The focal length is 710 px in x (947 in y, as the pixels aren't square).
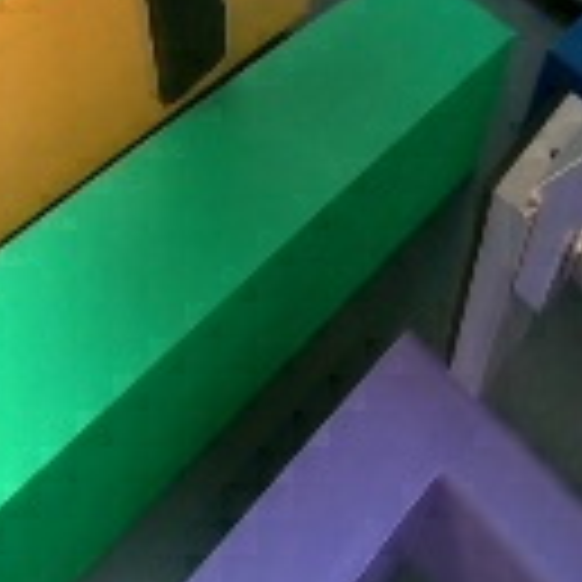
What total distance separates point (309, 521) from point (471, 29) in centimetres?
11.7

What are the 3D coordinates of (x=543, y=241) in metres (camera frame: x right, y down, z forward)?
(0.042, -0.006, 0.118)

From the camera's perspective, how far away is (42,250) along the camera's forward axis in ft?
0.459

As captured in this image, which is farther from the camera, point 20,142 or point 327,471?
point 20,142

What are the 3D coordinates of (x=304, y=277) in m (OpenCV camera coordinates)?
(0.003, -0.002, 0.163)

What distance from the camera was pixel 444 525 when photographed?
13.8 cm

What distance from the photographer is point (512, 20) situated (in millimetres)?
263

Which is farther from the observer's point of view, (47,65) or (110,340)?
(47,65)

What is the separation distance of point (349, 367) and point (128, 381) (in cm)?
6.8

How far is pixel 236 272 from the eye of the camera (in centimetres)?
14.2

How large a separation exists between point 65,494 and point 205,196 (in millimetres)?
55

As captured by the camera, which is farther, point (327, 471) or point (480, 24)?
point (480, 24)

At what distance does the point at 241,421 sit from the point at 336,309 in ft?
0.120

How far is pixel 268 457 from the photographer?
16.4 centimetres

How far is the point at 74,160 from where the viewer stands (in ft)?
0.626

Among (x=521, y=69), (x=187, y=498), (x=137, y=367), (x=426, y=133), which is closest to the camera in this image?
(x=137, y=367)

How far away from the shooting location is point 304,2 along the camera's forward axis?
242 mm

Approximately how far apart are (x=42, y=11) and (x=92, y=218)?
43 mm

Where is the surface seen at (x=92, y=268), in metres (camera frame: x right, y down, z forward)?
(-0.039, -0.003, 0.139)

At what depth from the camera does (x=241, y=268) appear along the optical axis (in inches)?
5.63

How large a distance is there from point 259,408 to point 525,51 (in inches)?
5.92

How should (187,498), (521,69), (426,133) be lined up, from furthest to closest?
(521,69) → (426,133) → (187,498)

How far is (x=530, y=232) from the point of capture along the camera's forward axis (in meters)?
0.118
